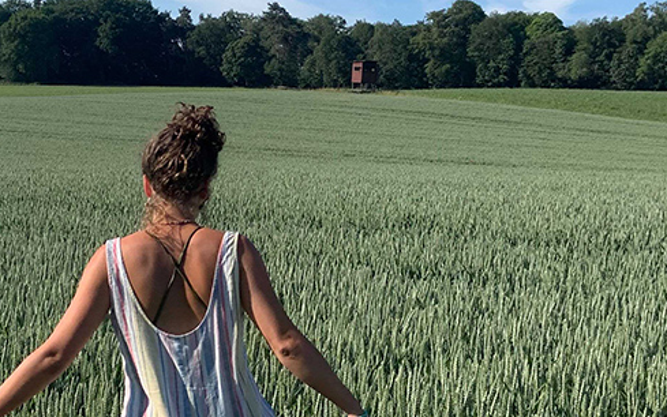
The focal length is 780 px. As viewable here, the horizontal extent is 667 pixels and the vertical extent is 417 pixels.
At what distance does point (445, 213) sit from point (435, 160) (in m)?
12.7

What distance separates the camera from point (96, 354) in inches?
123

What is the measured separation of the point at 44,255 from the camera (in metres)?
5.46

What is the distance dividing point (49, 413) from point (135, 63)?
73079mm

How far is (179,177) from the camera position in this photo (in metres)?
1.65

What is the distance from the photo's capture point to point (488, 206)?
9.26 metres

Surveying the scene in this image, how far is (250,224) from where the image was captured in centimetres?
751

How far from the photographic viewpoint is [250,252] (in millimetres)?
1695

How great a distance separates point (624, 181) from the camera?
1394 centimetres

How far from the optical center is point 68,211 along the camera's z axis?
8.04 m

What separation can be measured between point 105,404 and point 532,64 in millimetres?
73929

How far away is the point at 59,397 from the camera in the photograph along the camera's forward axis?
263cm

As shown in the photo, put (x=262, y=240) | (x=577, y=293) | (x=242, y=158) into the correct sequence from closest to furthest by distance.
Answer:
1. (x=577, y=293)
2. (x=262, y=240)
3. (x=242, y=158)

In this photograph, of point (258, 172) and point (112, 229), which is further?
point (258, 172)

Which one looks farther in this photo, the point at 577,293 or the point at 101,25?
the point at 101,25

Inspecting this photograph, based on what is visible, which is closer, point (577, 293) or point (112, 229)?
point (577, 293)

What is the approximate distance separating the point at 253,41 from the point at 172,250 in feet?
241

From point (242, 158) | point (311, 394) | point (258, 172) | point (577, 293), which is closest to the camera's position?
point (311, 394)

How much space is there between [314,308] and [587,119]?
36.9 m

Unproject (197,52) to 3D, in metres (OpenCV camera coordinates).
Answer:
(-13.01, -14.87, 73.26)

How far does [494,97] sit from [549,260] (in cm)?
4527

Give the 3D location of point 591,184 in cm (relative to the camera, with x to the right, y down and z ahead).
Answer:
(417, -39, 1296)

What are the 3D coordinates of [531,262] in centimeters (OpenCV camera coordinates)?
(145, 40, 582)
